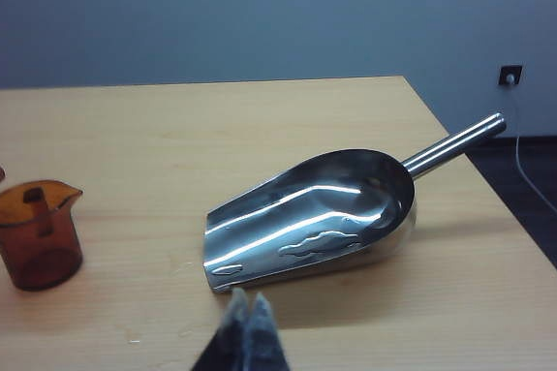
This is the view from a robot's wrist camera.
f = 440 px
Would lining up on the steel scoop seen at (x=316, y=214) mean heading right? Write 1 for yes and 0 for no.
1
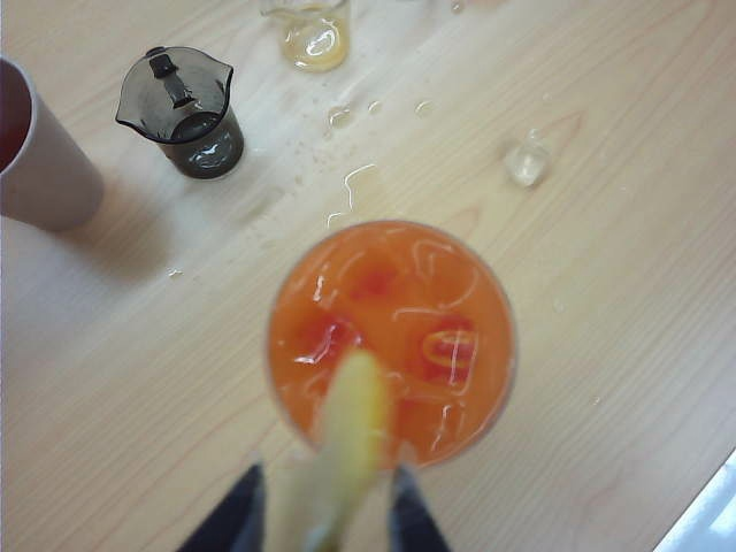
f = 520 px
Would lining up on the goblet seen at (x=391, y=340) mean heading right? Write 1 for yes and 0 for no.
1
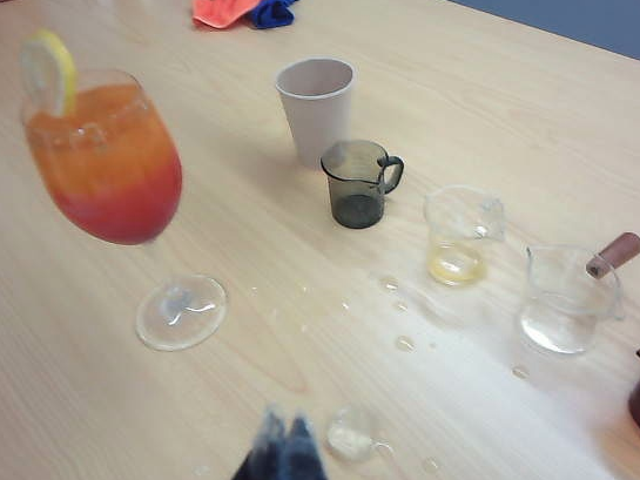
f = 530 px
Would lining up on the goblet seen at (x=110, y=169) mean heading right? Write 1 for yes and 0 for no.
0
